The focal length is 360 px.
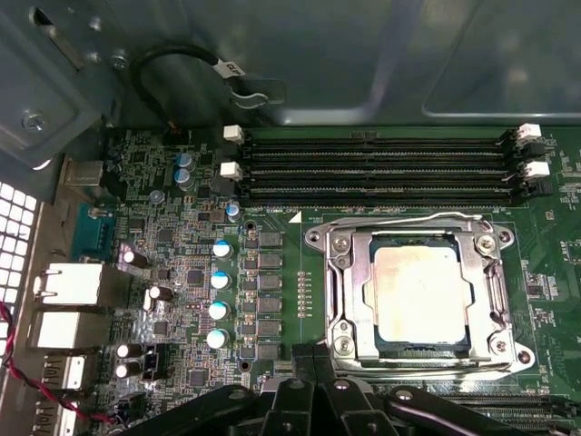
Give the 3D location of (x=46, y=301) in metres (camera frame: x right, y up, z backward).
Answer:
(-0.098, -0.032, -0.145)

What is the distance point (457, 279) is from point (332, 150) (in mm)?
88

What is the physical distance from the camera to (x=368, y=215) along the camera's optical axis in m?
0.182

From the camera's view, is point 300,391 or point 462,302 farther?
point 462,302

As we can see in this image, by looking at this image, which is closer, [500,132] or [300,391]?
[300,391]

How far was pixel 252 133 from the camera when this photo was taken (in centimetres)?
19.7

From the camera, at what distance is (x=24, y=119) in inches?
4.78

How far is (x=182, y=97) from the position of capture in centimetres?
17.6

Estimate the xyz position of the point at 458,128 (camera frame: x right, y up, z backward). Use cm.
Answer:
(9.2, 5.0, -19.4)

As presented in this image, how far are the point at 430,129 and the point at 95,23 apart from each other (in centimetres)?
16.3

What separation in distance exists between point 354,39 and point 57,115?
4.61 inches

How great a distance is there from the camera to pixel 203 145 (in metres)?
0.196

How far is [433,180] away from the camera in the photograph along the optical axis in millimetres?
185

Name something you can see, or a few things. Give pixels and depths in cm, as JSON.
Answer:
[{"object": "cpu", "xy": [419, 286], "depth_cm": 16.4}, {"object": "motherboard", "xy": [282, 228], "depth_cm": 18.2}]

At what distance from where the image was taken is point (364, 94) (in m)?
0.177

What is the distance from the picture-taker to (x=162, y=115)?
0.584 feet

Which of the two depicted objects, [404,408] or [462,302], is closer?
[404,408]

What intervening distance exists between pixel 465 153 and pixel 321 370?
13.5 cm
